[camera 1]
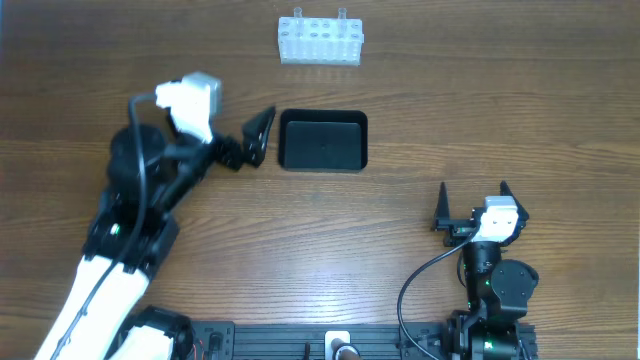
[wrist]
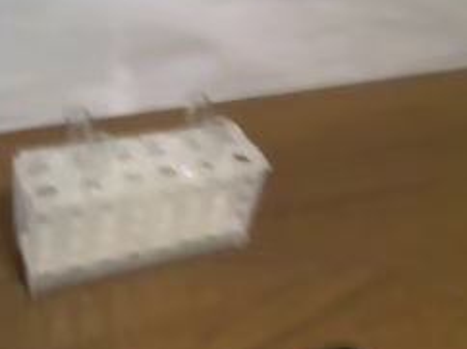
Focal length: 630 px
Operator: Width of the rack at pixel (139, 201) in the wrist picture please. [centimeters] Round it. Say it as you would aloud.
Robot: eleven centimetres
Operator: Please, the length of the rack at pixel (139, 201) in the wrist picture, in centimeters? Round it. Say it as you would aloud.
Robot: nineteen centimetres
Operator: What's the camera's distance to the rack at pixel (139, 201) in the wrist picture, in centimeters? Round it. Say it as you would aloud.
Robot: forty-five centimetres
